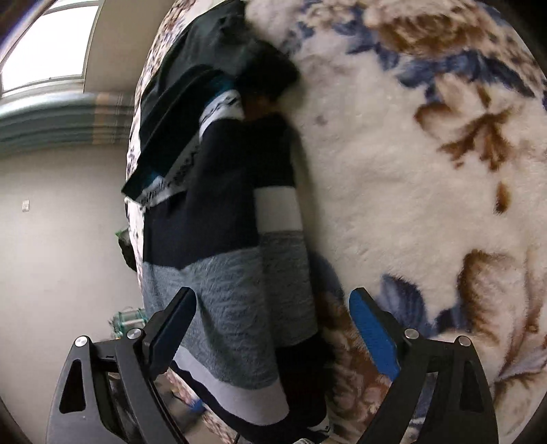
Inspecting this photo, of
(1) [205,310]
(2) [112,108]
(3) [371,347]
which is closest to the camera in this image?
(3) [371,347]

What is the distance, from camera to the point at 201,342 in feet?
0.389

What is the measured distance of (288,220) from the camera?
126 mm

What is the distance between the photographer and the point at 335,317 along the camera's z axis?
141 mm

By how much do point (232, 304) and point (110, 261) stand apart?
198.1cm

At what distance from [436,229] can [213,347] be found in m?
0.142

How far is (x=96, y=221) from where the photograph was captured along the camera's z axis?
139.1 cm

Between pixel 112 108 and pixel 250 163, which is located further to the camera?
pixel 112 108

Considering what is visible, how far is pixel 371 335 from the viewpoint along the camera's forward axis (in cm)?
8.0

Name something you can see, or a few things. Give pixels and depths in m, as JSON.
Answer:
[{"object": "white patterned strip", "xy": [218, 109], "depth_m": 0.119}]

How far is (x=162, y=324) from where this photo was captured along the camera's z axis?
7.7 centimetres

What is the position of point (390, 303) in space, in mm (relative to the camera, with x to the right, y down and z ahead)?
(70, 43, 109)

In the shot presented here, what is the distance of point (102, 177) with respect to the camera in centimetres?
141.9

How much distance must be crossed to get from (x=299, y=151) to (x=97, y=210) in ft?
6.698

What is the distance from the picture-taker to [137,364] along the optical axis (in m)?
0.049

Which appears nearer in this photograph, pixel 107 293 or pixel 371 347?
pixel 371 347

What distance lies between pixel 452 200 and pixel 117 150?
2.278 metres

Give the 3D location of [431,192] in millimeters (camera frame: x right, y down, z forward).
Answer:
(83, -21, 88)
